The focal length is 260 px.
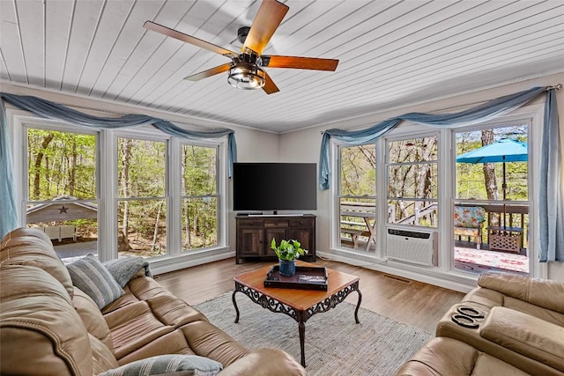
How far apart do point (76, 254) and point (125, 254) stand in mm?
574

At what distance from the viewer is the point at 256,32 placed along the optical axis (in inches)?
60.8

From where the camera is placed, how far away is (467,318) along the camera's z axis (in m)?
1.53

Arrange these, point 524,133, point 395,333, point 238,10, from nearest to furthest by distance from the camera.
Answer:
point 238,10 < point 395,333 < point 524,133

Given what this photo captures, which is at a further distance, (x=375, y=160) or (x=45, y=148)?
(x=375, y=160)

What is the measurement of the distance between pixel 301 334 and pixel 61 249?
3.29 meters

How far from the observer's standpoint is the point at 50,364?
589 mm

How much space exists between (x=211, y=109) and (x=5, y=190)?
2430 millimetres

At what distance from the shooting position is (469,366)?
1250mm

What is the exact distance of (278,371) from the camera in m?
1.01

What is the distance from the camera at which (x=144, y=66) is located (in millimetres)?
2463

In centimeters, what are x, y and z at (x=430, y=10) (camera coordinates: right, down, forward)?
(93, -112, 166)

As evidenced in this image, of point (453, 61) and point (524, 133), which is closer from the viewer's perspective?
point (453, 61)

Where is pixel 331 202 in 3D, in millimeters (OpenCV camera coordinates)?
(883, 250, 4680)

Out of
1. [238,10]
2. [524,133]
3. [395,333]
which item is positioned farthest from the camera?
[524,133]

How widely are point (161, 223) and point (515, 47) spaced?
4.59 metres

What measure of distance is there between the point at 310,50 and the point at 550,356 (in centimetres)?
230

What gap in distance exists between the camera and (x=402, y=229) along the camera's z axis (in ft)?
12.8

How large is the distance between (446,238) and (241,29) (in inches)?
135

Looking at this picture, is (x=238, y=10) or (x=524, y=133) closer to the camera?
(x=238, y=10)

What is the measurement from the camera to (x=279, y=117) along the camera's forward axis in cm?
435

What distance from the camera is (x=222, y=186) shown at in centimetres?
473

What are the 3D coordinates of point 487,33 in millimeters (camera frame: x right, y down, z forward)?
(1496, -1128, 1919)
